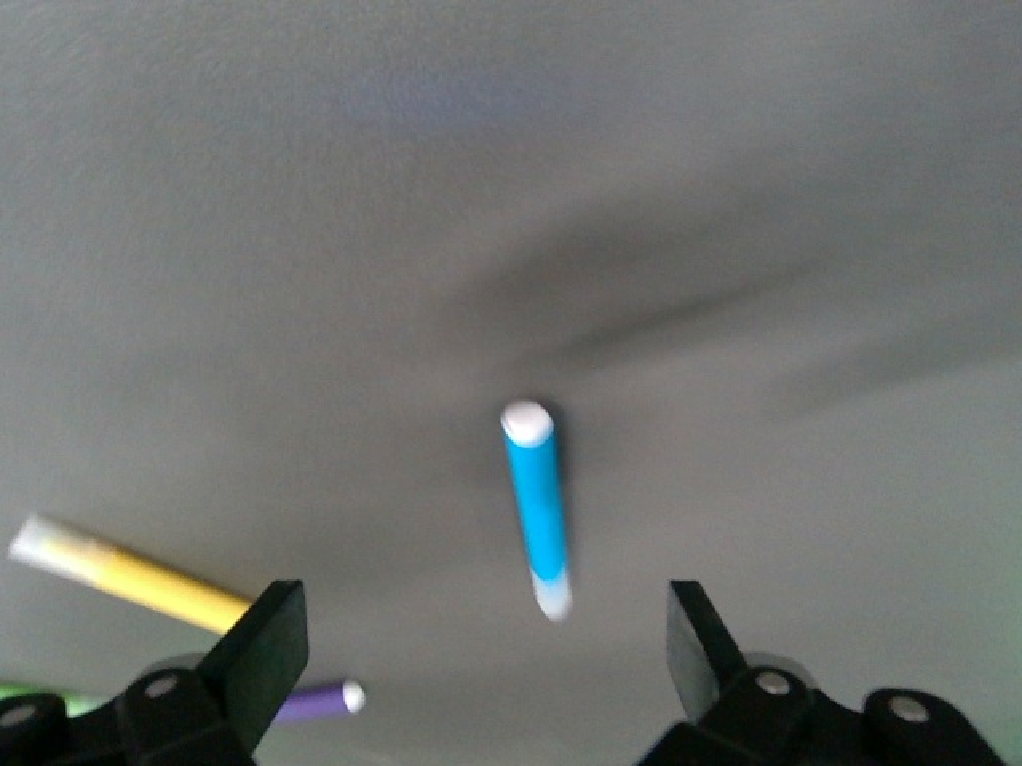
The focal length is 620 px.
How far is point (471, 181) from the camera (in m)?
0.146
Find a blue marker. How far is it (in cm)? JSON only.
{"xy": [527, 423], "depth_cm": 19.4}
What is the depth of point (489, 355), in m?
0.186
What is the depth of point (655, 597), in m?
0.294
